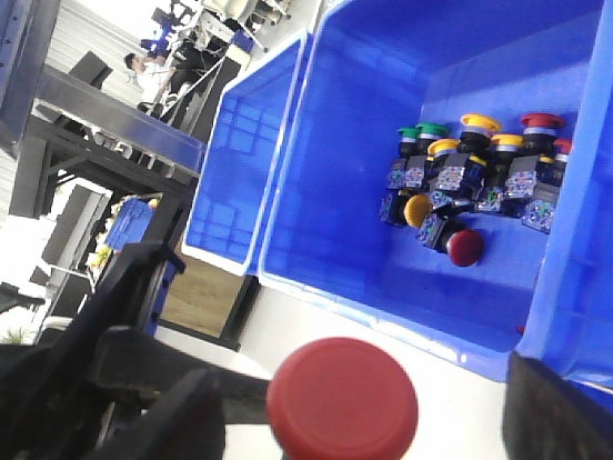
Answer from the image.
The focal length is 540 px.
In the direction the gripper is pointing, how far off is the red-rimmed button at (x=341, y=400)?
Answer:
Around 0.8 inches forward.
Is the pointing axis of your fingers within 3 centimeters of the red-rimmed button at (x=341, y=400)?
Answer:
Yes
